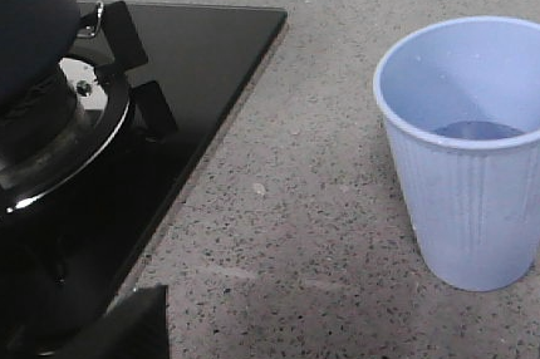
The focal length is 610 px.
For the TCP to aim directly at the pale blue ribbed cup, the required in-plane correction is 43 mm right and 1 mm up.
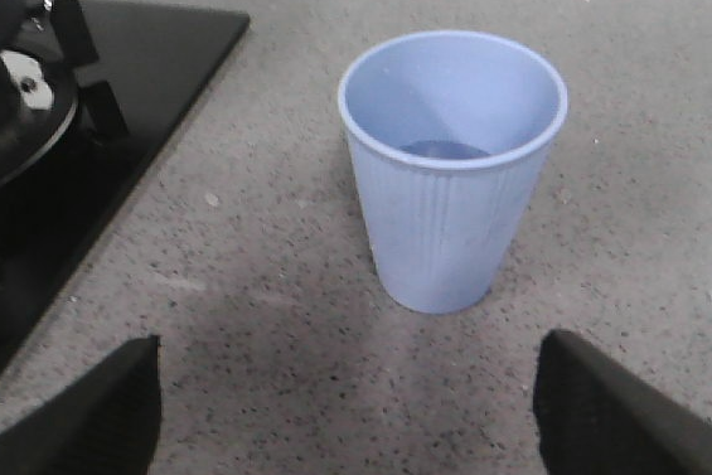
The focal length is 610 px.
For the TCP to aim directly at the pale blue ribbed cup, the required in-plane correction is 34 mm right and 6 mm up.
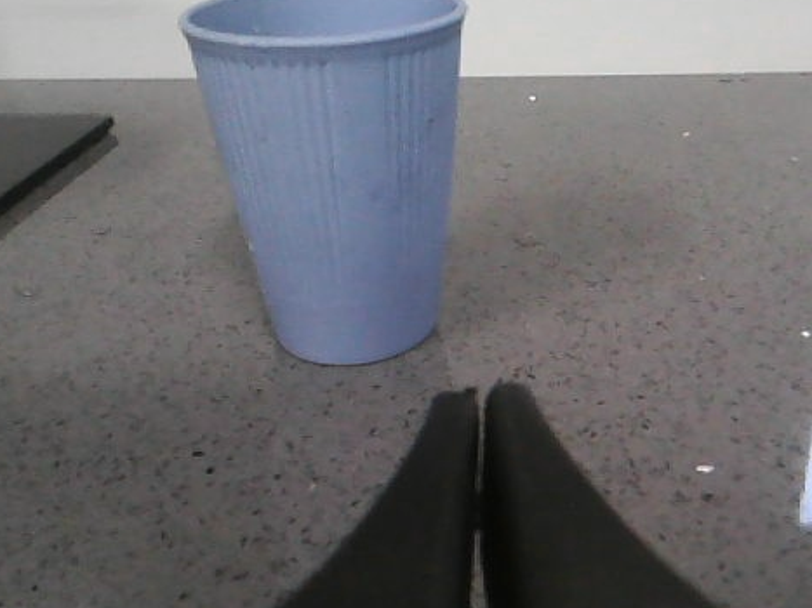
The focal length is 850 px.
For the TCP to aim directly at the pale blue ribbed cup, the required in-plane correction is 42 mm left and 2 mm up.
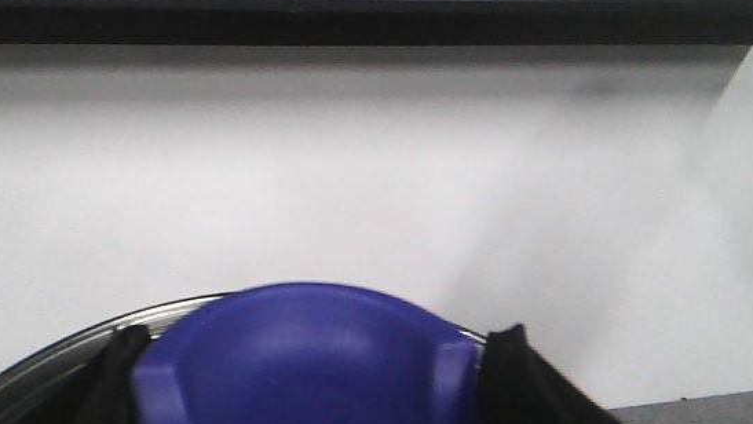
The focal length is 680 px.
For the TCP to aim directly at the rounded blue knob near x=310, y=419, the required in-plane correction is 2 mm left and 2 mm down.
